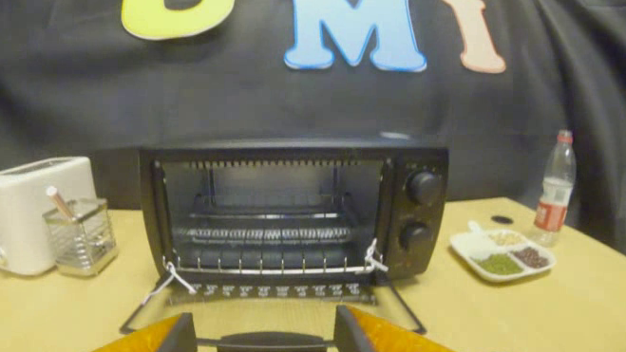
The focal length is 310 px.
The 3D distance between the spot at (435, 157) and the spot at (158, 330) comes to 32.8 centimetres.
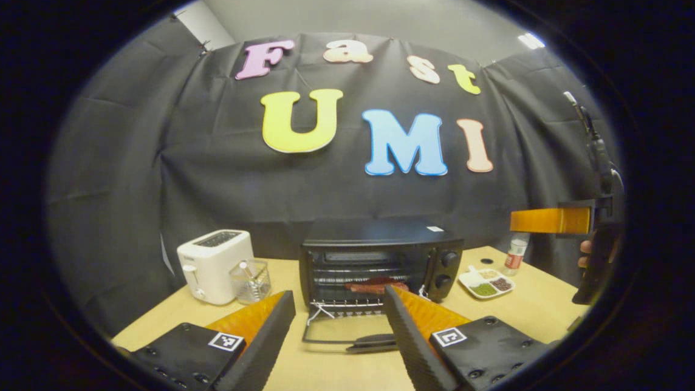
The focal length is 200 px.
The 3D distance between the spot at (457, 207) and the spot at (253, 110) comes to 102.3 centimetres.
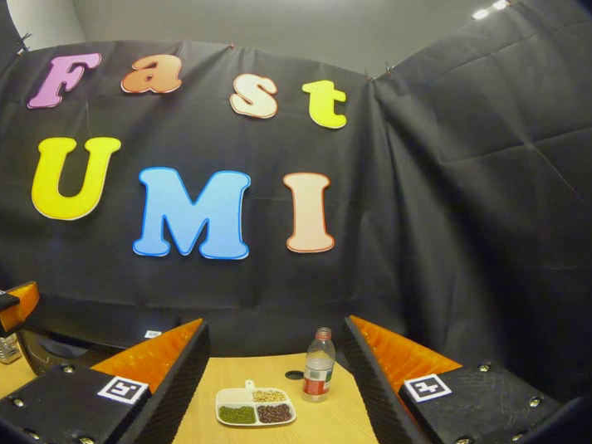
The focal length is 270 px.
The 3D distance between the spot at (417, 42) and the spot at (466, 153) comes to 100.9 centimetres.
